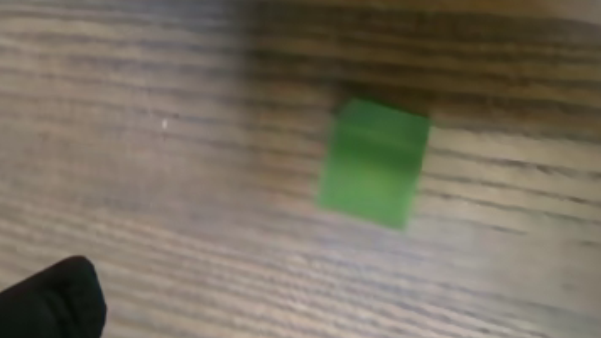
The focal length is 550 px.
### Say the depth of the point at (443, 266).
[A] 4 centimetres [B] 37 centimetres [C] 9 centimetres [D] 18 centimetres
[D] 18 centimetres

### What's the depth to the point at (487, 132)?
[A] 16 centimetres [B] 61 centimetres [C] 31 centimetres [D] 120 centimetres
[A] 16 centimetres

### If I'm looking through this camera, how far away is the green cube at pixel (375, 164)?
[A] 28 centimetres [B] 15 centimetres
[B] 15 centimetres

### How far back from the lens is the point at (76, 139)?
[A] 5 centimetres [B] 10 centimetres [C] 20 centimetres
[C] 20 centimetres

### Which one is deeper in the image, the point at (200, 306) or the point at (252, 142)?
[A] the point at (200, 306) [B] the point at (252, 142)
[A] the point at (200, 306)

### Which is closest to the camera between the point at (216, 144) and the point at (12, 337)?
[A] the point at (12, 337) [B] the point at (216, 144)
[A] the point at (12, 337)

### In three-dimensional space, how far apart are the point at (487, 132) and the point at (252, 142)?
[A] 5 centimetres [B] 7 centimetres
[B] 7 centimetres

